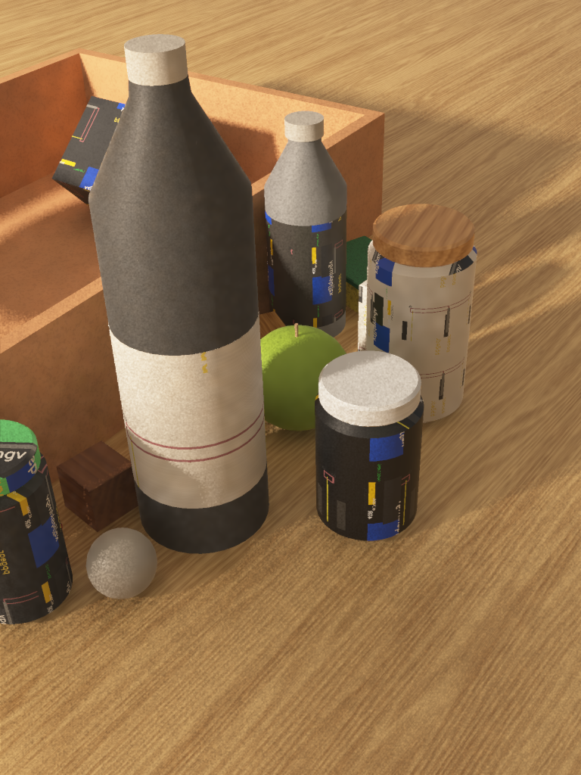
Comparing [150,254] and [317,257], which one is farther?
[317,257]

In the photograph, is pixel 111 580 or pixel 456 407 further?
pixel 456 407

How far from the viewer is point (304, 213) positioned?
29.42 inches

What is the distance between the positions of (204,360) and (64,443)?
18.9 centimetres

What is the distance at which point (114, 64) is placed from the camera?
1065 mm

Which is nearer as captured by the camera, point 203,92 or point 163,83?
point 163,83

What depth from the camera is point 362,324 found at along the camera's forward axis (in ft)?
2.558

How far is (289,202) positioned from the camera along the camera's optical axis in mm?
745

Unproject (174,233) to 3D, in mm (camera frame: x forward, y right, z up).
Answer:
(490, -59, 78)

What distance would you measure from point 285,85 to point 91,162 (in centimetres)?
46.1

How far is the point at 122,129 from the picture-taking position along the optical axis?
0.489 meters

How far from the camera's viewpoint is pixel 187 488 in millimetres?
592

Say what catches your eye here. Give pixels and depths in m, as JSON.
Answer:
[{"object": "ball", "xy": [121, 563], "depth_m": 0.570}]

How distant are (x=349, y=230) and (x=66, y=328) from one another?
37.0 cm

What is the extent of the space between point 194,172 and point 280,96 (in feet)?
1.656

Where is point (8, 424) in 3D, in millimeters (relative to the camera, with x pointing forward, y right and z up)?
(549, -160, -21)

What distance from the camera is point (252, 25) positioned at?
1.569 m

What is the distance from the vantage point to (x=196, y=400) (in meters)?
0.552
